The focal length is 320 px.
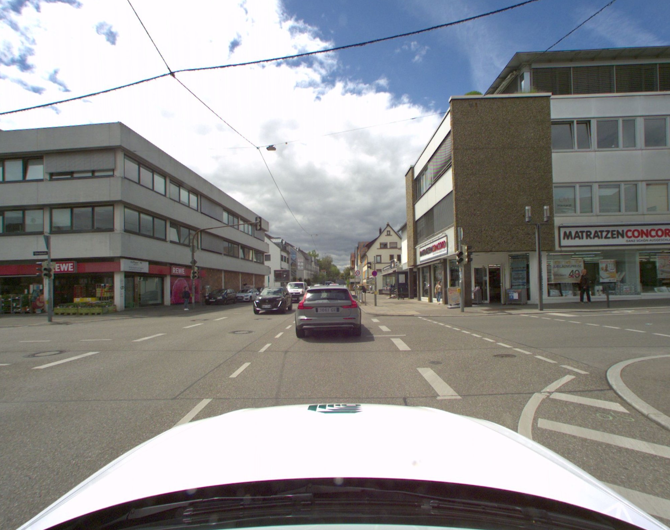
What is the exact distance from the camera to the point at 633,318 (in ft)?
35.5

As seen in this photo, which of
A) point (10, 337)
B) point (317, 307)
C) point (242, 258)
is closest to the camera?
point (317, 307)

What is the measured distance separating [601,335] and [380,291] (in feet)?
131

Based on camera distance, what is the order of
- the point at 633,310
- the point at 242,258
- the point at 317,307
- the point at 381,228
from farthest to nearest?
the point at 381,228, the point at 242,258, the point at 633,310, the point at 317,307

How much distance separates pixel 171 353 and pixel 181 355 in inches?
15.1

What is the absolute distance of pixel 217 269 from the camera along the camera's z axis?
117ft

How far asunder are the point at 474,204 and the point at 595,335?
10307 millimetres

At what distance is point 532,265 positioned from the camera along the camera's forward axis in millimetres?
17406

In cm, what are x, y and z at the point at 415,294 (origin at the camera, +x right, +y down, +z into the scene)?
(830, 310, 3371)

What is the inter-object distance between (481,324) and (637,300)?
11677 mm

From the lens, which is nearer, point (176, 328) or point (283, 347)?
point (283, 347)

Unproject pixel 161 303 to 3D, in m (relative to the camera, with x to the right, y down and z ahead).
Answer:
(-14.31, 3.18, 26.36)

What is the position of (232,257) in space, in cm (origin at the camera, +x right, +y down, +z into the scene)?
(-1279, -84, 3988)

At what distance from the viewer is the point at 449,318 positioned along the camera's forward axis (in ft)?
42.9

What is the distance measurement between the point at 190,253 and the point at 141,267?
6.40 meters

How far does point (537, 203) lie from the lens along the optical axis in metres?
17.0

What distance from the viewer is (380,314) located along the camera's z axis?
16.5 metres

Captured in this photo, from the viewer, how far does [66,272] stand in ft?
69.4

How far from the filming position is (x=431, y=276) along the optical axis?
2392cm

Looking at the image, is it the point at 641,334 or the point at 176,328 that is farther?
the point at 176,328

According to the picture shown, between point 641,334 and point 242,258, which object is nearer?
point 641,334

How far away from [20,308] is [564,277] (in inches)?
1316

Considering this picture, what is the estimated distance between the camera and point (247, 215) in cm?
4419
